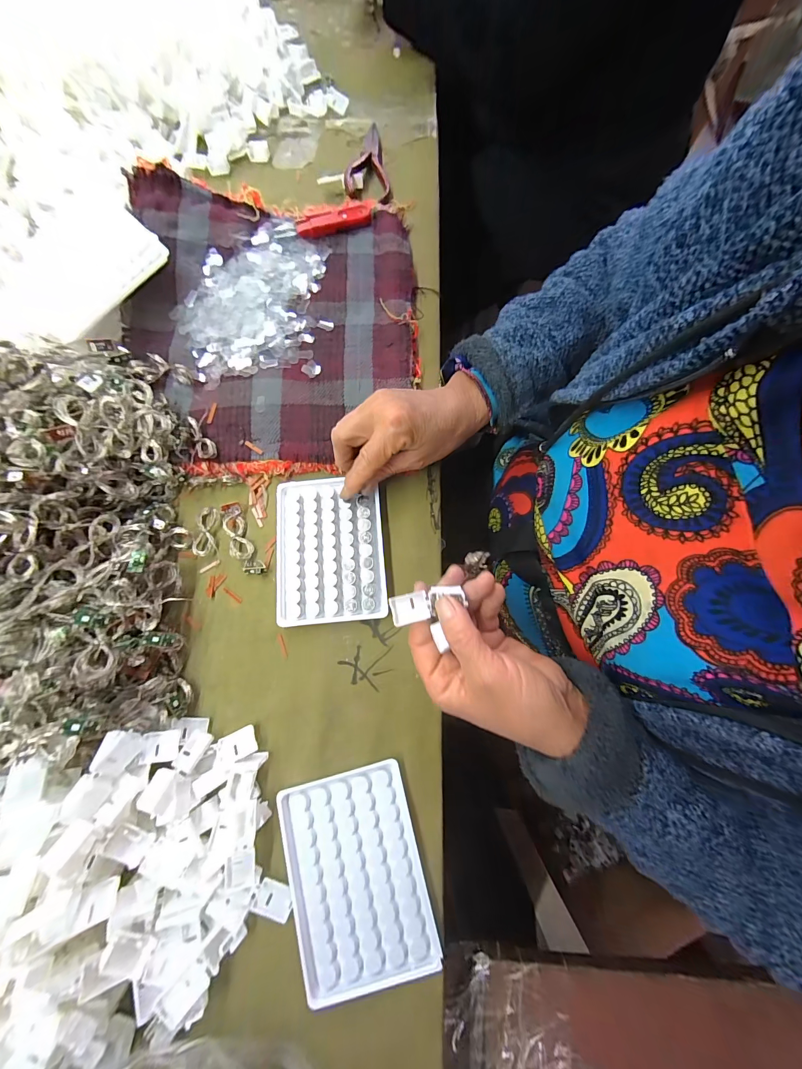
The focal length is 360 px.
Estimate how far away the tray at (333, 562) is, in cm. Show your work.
Endpoints: (332, 477), (332, 623)
Real span: about 12.9 cm
Apparent span = 623 - 477 = 146 px
Distance = focal length * real span / apparent span = 360 * 12.9 / 146 = 31.8 cm
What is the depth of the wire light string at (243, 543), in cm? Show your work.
Endpoints: (224, 505), (255, 575)
Real span: about 7.0 cm
Apparent span = sqrt((255 - 224)^2 + (575 - 505)^2) = 77 px
Distance = focal length * real span / apparent span = 360 * 7.0 / 77 = 32.7 cm
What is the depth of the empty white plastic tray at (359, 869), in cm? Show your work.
Endpoints: (327, 777), (378, 991)
Real span: about 15.9 cm
Apparent span = sqrt((378 - 327)^2 + (991 - 777)^2) = 220 px
Distance = focal length * real span / apparent span = 360 * 15.9 / 220 = 26.0 cm
